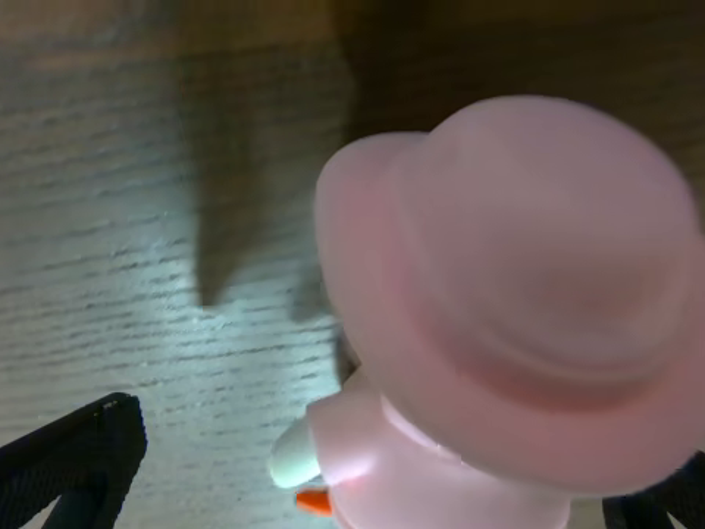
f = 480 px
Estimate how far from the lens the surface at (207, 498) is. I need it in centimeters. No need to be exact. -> 15
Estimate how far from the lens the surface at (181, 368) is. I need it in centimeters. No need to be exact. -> 13
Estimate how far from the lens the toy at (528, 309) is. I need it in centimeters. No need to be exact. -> 7
